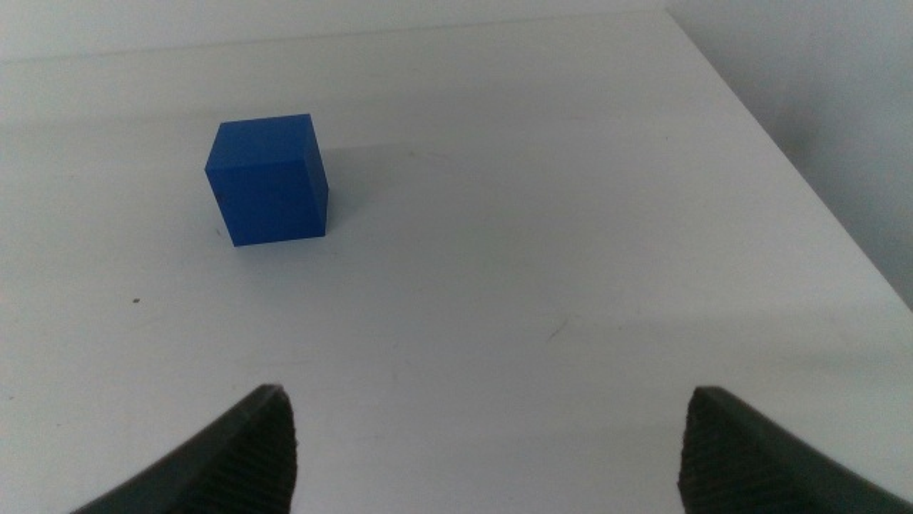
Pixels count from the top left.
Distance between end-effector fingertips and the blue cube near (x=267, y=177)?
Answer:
25.8 centimeters.
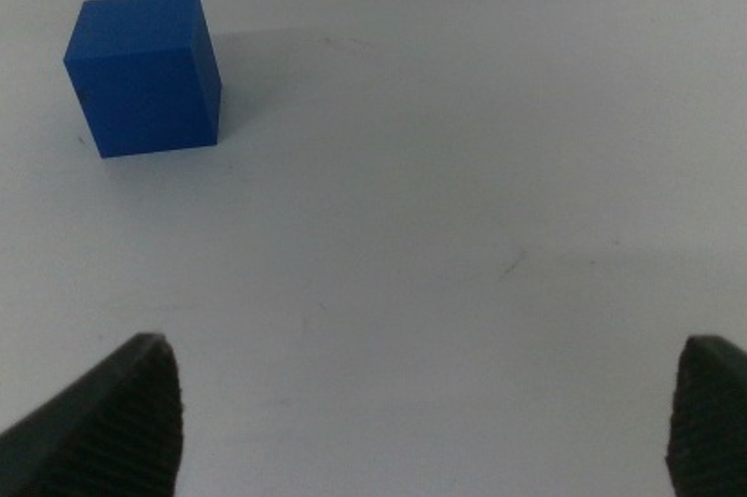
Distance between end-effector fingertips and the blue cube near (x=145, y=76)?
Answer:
25.6 centimeters.
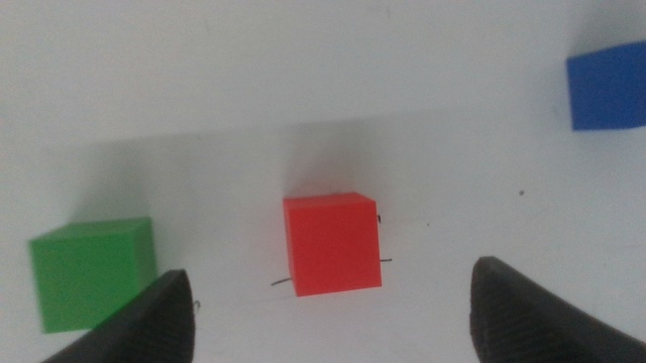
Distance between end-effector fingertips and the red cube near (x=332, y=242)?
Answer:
11.9 centimeters.
